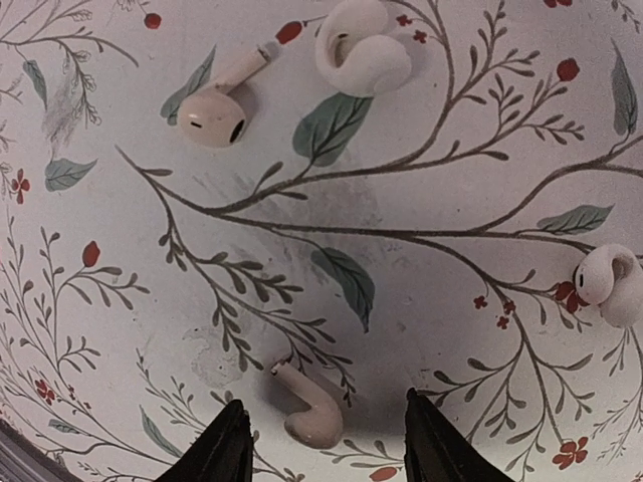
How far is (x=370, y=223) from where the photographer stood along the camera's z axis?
90 millimetres

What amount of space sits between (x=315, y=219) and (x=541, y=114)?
0.07 metres

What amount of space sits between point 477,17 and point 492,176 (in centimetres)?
4.7

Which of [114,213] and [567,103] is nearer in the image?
[567,103]

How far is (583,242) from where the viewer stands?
0.270 ft

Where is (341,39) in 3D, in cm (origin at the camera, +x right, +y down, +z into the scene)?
(0.5, -5.3, 8.0)

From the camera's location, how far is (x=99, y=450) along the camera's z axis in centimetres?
12.4

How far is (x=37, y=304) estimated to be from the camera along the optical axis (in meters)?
0.11

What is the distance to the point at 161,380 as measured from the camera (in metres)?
0.11

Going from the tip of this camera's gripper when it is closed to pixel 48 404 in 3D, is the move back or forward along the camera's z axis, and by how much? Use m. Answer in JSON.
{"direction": "forward", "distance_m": 0.032}

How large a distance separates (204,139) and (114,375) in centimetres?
10.1

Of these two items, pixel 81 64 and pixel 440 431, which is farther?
pixel 81 64

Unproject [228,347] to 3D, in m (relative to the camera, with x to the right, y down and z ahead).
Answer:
(-0.030, 0.034, 0.102)

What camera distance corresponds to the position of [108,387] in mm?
114

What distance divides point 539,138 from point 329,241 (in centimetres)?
6.7

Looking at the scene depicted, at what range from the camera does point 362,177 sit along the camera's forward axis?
0.09 meters

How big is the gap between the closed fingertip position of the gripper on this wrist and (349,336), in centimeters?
2.5

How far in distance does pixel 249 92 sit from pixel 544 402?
5.37 inches

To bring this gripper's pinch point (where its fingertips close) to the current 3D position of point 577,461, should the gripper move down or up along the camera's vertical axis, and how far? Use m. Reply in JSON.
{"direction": "down", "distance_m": 0.039}

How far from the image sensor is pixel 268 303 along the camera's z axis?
0.10 meters

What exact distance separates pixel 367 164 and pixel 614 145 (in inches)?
3.12

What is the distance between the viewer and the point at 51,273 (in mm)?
110

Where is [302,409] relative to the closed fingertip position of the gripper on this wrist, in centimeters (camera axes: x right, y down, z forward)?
(-0.8, 0.3, 0.9)

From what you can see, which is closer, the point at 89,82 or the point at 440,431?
the point at 440,431

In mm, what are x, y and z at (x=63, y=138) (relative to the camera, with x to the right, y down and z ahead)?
(-97, -38, 100)
